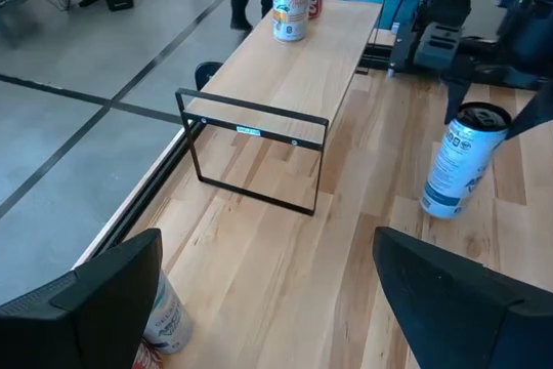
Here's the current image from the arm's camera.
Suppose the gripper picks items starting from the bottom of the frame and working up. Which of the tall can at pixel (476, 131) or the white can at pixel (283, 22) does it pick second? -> The white can.
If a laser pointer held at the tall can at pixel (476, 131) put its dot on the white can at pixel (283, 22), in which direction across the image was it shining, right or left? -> Left.
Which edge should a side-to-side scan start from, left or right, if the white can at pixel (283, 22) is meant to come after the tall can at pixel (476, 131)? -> Right.
